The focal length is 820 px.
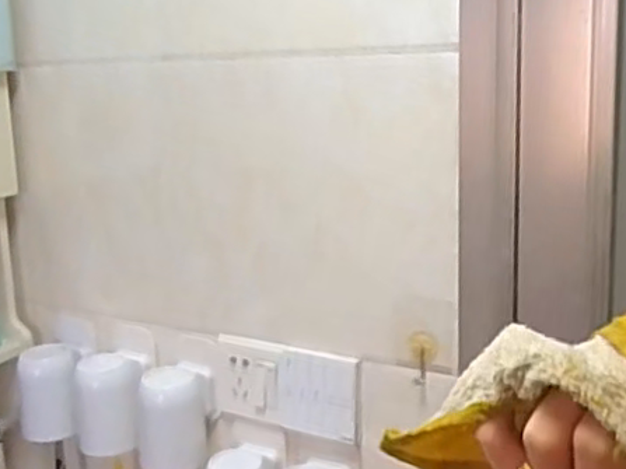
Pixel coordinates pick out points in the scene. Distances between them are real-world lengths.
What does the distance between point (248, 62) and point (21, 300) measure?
1.499 ft

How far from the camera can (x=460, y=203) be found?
733 mm

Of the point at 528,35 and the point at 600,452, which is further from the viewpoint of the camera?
the point at 528,35

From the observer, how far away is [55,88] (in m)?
0.965

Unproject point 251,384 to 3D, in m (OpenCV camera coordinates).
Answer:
(-0.067, 0.163, 0.900)

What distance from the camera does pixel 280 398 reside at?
0.886m

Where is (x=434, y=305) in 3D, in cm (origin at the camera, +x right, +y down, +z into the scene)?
(11.3, 6.6, 76.7)

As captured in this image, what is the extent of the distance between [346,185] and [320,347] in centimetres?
17.7

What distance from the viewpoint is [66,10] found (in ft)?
3.044

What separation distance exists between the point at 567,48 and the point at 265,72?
11.57 inches

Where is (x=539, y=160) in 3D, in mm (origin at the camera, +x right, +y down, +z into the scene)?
(193, -63, 701)

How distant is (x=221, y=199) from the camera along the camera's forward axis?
87.8 cm

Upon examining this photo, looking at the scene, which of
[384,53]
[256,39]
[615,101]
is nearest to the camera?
[615,101]

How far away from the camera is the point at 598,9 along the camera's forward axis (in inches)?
25.79

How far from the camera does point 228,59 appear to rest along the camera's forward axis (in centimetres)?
83.8

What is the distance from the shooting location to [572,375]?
0.874 feet

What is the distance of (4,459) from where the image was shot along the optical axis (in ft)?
3.584

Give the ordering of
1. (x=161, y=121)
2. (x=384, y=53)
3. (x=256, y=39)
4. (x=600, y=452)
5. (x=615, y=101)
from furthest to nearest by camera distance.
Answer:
(x=161, y=121) > (x=256, y=39) > (x=384, y=53) > (x=615, y=101) > (x=600, y=452)

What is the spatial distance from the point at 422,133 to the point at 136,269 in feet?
1.354

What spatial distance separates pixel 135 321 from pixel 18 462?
305 mm

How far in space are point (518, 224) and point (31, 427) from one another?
0.619 meters

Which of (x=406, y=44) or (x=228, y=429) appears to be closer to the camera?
(x=406, y=44)
